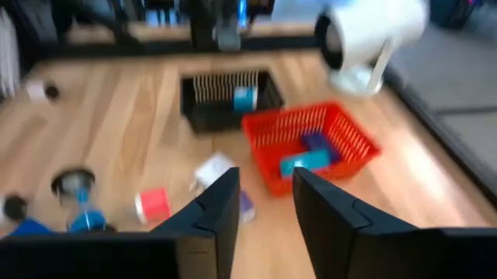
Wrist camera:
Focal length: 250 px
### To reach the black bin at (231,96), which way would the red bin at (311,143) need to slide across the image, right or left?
left

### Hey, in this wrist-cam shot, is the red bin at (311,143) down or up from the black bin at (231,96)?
down

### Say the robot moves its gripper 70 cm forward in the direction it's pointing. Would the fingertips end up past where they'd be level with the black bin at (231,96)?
yes

